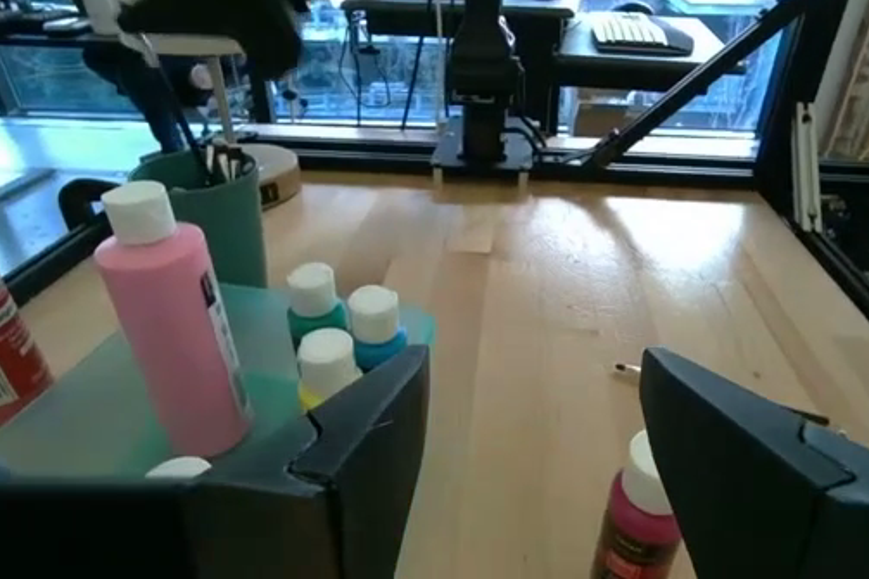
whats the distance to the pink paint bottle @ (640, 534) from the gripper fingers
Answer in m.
about 0.156 m
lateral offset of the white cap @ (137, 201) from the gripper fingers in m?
left by 0.171 m
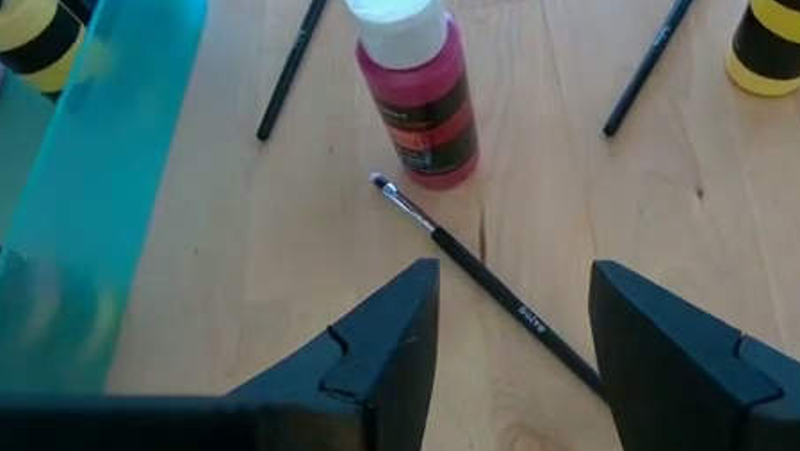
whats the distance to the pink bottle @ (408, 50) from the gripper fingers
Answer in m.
about 0.084 m
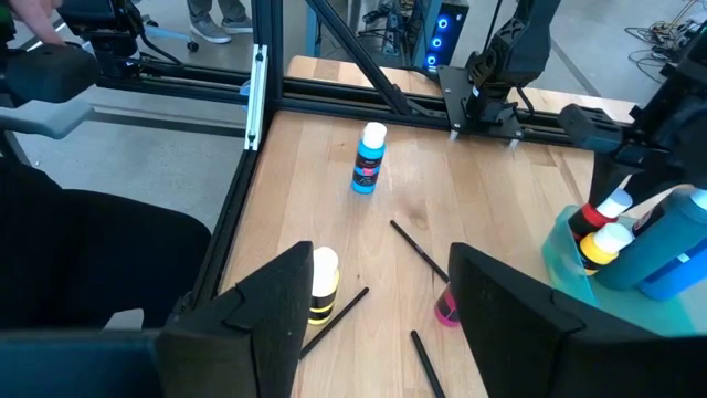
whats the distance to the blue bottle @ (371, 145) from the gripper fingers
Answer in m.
about 0.339 m
